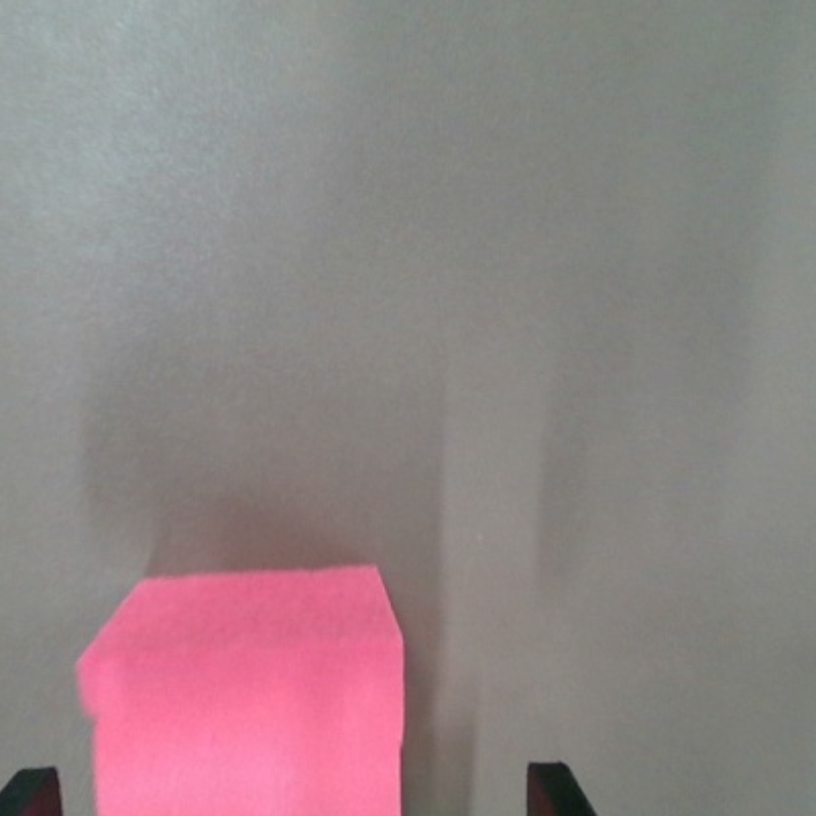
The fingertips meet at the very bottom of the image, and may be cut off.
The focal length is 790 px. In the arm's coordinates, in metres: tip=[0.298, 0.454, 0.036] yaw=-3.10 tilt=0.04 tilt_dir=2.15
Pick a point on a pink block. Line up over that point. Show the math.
Pink block: at (245, 692)
Spot straight below the gripper: (294, 778)
Error right in the picture ~ -0.008 m
Error up in the picture ~ 0.028 m
Picture right, in the arm's axes = (cos(yaw), sin(yaw)) = (cos(-3.10), sin(-3.10)) = (-0.999, -0.042)
Picture up, in the arm's axes = (-sin(yaw), cos(yaw)) = (0.042, -0.999)
Move = error right * picture right + error up * picture up = -0.008 * (-0.999, -0.042) + 0.028 * (0.042, -0.999) = (0.009, -0.028) m
New position = tip + move = (0.298, 0.454) + (0.009, -0.028) = (0.307, 0.426) m
Length of the move = sqrt(0.009**2 + (-0.028)**2) = 0.029 m
Lined up already (within 0.02 m)? 0.029 >= 0.02, so no
